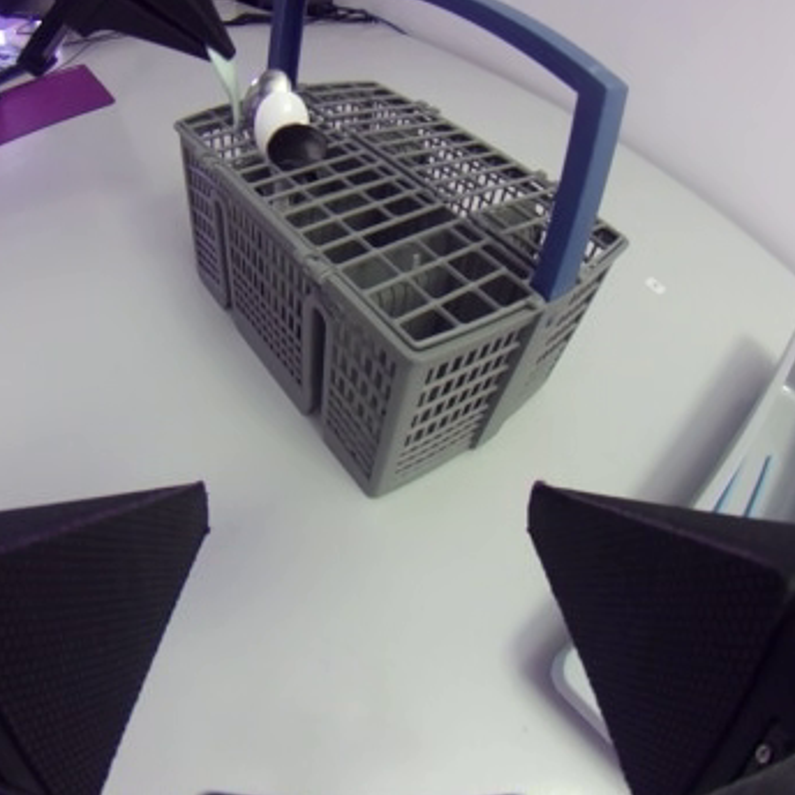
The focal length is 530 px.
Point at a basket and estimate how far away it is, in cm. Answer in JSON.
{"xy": [373, 250], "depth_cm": 20.3}
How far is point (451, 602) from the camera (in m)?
0.23
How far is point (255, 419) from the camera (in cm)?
28.8
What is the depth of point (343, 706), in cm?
19.6
